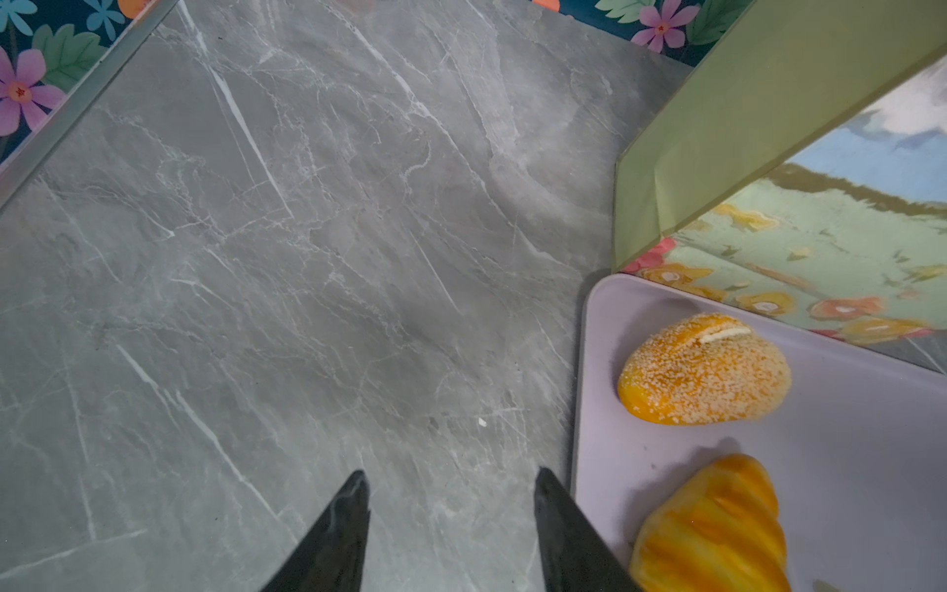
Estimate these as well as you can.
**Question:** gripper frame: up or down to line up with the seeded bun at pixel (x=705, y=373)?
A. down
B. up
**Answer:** A.

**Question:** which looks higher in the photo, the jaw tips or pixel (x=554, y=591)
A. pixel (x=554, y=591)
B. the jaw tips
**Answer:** B.

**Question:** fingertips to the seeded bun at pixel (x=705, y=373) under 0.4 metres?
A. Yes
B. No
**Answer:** A.

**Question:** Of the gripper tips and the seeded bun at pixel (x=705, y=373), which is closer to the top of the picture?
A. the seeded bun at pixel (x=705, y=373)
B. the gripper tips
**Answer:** A.

